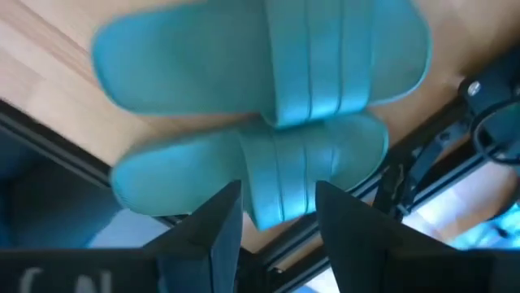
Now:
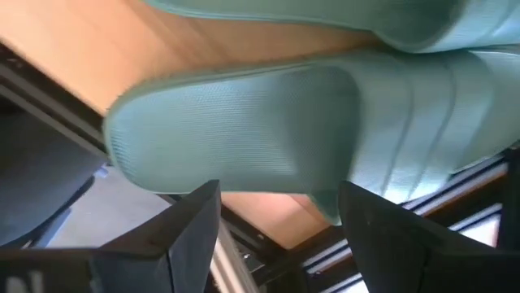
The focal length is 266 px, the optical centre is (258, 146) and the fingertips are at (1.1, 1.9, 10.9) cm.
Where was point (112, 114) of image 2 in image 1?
[115, 167]
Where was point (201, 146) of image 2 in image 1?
[171, 183]
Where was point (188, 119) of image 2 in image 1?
[162, 167]
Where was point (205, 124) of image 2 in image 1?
[171, 171]
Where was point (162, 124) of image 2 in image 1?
[147, 172]
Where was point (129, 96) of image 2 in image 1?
[128, 155]
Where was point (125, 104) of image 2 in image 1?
[123, 161]
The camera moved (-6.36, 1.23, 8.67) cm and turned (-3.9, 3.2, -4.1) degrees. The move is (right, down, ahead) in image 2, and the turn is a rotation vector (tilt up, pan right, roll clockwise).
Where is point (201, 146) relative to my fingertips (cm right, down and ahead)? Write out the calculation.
Same point in image 1: (171, 183)
Lens distortion: small
Corrected for the turn = (171, 183) rotated by (3.9, -3.2, 4.1) degrees = (153, 158)
Parallax in x = 153 - 201 = -48 px
Pixels from centre = 153 - 258 = -105 px
Depth = (focal length · move right - pixels from centre · move ahead) / parallax = (266 · (-6.36) - (-105) · 8.67) / (-48) = (-1691.76 - (-910.35)) / (-48) = -781.41 / (-48) = 16.3 cm
Right of the camera = (x - centre x) · depth / focal length = (201 - 258) · 16.3 / 266 = -3.5 cm
Down from the camera = (y - centre y) · depth / focal length = (146 - 146) · 16.3 / 266 = 0.0 cm
Offset = (right, down, depth) - fingertips = (-3.5, 0.0, 16.3) - (1.1, 1.9, 10.9) = (-4.6, -1.9, 5.4) cm
Between the fingers? no
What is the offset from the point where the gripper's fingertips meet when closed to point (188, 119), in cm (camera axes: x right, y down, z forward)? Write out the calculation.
Same point in image 1: (162, 167)
Lens distortion: small
Corrected for the turn = (162, 167) rotated by (3.9, -3.2, 4.1) degrees = (144, 142)
Parallax in x = 144 - 188 = -44 px
Pixels from centre = 144 - 258 = -114 px
Depth = (focal length · move right - pixels from centre · move ahead) / parallax = (266 · (-6.36) - (-114) · 8.67) / (-44) = (-1691.76 - (-988.38)) / (-44) = -703.38 / (-44) = 16.0 cm
Right of the camera = (x - centre x) · depth / focal length = (188 - 258) · 16.0 / 266 = -4.2 cm
Down from the camera = (y - centre y) · depth / focal length = (119 - 146) · 16.0 / 266 = -1.6 cm
Offset = (right, down, depth) - fingertips = (-4.2, -1.6, 16.0) - (1.1, 1.9, 10.9) = (-5.3, -3.5, 5.1) cm
Between the fingers? no
